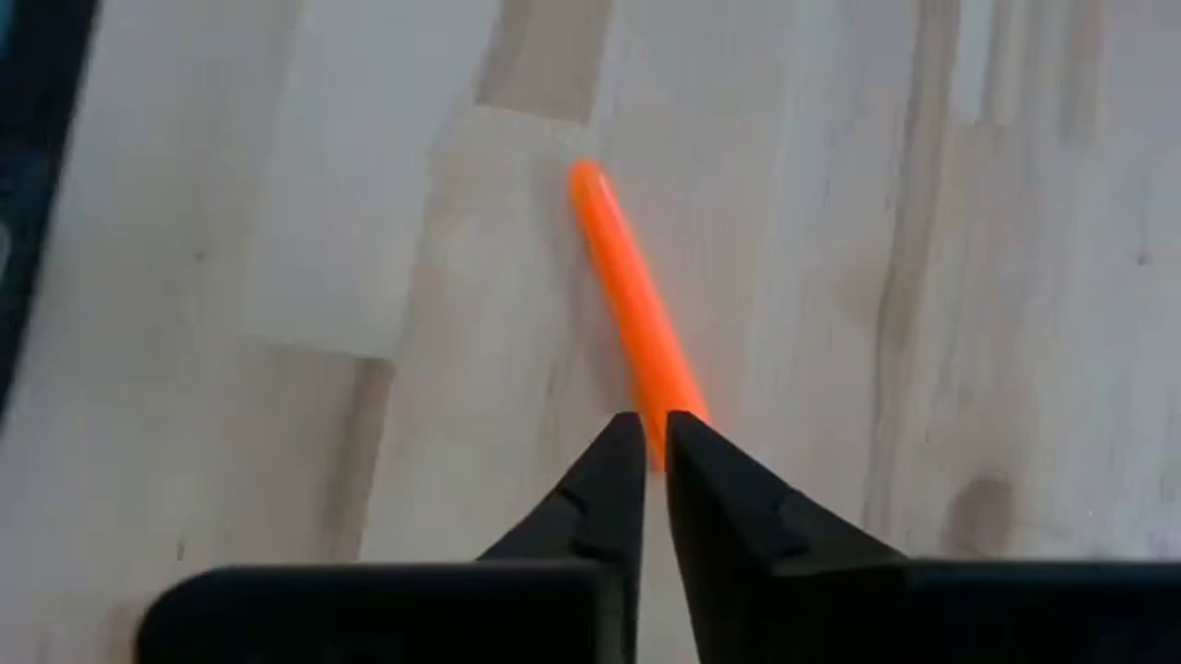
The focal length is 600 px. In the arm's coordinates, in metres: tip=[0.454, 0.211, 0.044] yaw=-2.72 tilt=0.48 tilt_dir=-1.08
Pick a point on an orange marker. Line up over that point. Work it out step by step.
Orange marker: pixel (667, 386)
Where the gripper would land: (649, 425)
Offset right in the image ~ 0.005 m
Offset up in the image ~ 0.010 m
Image right, in the arm's axes = (cos(yaw), sin(yaw)) = (cos(-2.72), sin(-2.72)) = (-0.912, -0.409)
Image up, in the arm's axes = (-sin(yaw), cos(yaw)) = (0.409, -0.912)
Move = offset right * image right + offset up * image up = 0.005 * (-0.912, -0.409) + 0.010 * (0.409, -0.912) = (0.000, -0.011) m
Goal = tip + move = (0.454, 0.211) + (0.000, -0.011) = (0.454, 0.200) m
Distance to move = sqrt(0.000**2 + (-0.011)**2) = 0.011 m
Lined up before moving (within 0.02 m)? 0.011 < 0.02, so yes
